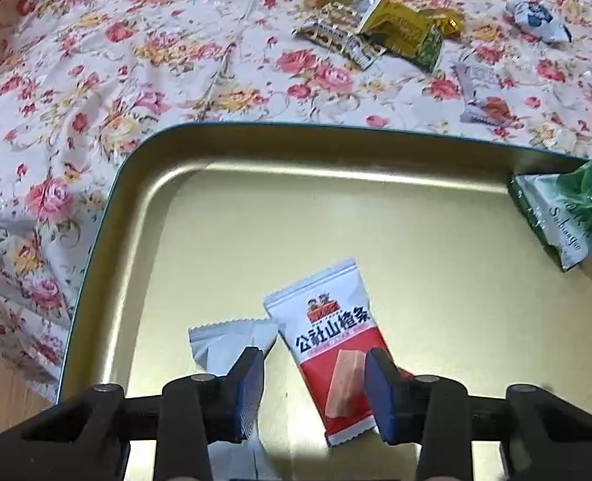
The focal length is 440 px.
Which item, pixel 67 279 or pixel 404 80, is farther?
pixel 404 80

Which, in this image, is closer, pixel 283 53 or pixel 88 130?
pixel 88 130

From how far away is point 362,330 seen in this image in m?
0.200

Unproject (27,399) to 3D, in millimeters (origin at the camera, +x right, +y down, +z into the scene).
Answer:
(-571, 328, 766)

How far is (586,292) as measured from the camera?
21.6cm

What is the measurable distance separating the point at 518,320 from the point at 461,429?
162 mm

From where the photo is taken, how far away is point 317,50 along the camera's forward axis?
0.315m

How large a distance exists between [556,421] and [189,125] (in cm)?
22.0

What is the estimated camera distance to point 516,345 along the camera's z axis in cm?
20.5

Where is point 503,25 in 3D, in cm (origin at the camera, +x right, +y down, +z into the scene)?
(18.1, -19.3, 32.9)

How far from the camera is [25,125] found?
285 millimetres

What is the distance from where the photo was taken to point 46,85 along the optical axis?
0.310 m

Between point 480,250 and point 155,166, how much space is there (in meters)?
0.190

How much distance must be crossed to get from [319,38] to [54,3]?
300mm

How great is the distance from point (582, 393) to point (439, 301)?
96mm

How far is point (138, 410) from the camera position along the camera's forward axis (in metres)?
0.091

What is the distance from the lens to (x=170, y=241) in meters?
0.237

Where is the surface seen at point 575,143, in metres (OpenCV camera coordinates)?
(0.195, -0.070, 0.261)

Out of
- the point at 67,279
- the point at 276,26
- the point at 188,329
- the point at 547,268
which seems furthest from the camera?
the point at 276,26

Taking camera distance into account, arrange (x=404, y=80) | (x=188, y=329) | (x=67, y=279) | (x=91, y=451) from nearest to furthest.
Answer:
(x=91, y=451) → (x=188, y=329) → (x=67, y=279) → (x=404, y=80)

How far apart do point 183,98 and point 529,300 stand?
25.6cm

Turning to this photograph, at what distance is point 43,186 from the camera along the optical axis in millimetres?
263

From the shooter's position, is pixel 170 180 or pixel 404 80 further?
pixel 404 80
